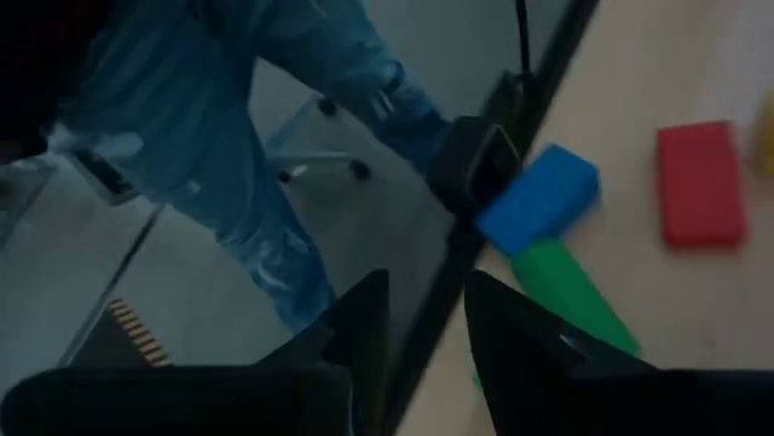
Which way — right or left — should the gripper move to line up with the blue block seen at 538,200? right
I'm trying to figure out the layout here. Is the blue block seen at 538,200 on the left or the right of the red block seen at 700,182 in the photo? left
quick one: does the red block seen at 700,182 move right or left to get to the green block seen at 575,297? left
